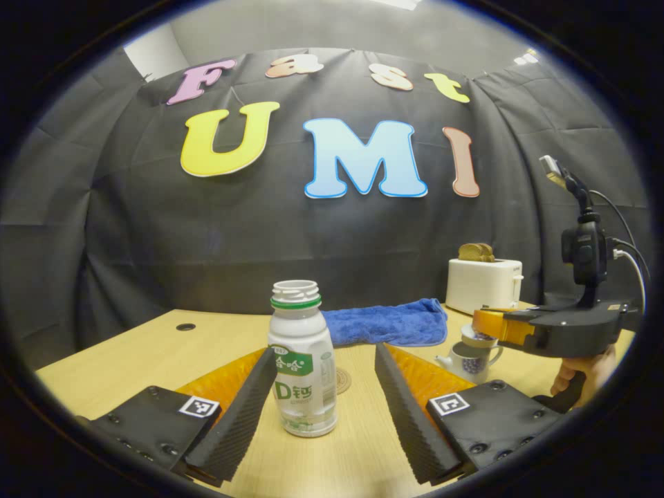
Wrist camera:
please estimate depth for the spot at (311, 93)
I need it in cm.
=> Roughly 61.9 cm from the viewpoint.
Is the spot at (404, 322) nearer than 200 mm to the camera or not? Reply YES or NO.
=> NO
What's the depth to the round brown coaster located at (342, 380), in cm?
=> Close to 31.4 cm.
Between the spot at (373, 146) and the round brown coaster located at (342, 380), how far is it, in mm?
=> That's roughly 729 mm.
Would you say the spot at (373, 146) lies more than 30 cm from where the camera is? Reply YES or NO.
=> YES
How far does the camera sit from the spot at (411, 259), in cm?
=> I'd say 66.9 cm.
